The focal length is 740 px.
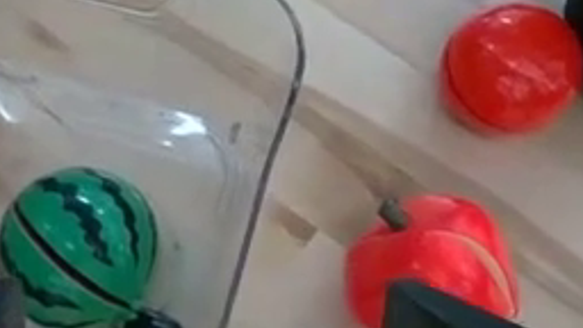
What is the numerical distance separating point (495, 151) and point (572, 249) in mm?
52

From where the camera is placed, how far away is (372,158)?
33.9 cm

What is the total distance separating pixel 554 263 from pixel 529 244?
1.2cm

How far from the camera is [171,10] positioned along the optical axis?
1.148 feet

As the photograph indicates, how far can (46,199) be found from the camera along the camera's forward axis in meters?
0.254

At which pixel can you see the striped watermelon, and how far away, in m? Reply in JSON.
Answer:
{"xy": [78, 247], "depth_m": 0.247}

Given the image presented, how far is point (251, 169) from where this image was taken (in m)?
0.331

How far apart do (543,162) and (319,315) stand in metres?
0.120

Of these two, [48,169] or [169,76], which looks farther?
[169,76]

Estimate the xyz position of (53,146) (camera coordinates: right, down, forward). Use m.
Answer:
(-0.107, -0.008, 0.321)

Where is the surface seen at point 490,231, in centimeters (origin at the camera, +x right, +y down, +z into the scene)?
(7.1, 2.5, 28.9)

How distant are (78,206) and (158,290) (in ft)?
0.230

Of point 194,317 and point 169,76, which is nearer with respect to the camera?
point 194,317

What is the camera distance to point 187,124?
1.093ft

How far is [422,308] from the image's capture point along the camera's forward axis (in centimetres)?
10.0

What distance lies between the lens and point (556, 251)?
336 millimetres

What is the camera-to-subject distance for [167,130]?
33.1cm

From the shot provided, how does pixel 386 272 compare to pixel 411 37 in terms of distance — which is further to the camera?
pixel 411 37
